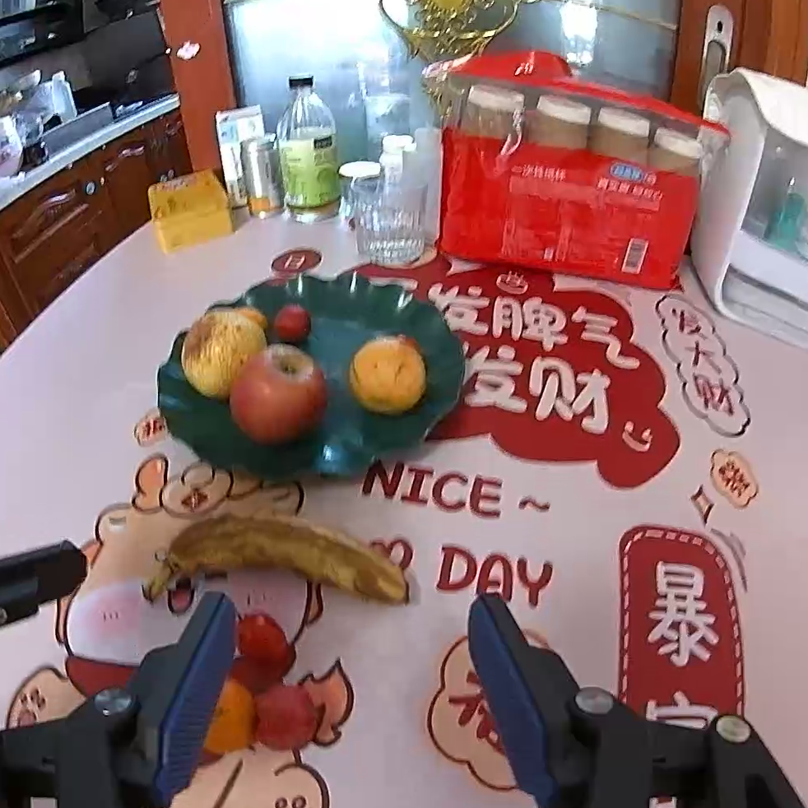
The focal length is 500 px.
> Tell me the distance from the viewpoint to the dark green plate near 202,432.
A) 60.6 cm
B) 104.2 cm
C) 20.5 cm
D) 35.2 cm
D) 35.2 cm
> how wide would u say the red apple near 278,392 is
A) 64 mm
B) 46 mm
A) 64 mm
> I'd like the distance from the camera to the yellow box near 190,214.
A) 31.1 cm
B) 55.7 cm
B) 55.7 cm
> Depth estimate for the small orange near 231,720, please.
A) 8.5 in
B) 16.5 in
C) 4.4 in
A) 8.5 in
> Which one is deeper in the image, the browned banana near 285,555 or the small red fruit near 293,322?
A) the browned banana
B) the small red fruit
B) the small red fruit
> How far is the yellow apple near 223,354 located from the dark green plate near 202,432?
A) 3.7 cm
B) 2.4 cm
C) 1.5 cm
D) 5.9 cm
D) 5.9 cm
